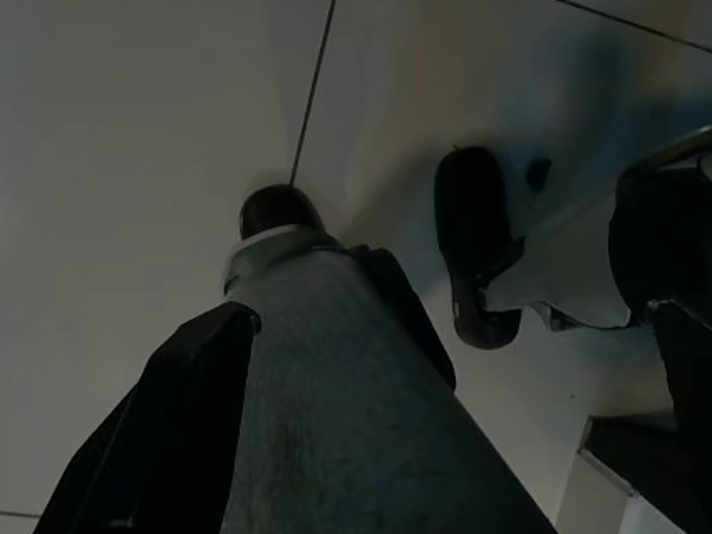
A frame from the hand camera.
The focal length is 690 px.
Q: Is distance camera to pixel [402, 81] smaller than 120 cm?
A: Yes
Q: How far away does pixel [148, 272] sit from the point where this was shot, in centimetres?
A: 61.7
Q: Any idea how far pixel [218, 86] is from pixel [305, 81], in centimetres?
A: 7.6
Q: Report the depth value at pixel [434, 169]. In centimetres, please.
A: 63.9
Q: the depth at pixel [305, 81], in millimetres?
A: 603
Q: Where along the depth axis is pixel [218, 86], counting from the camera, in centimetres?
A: 59.2
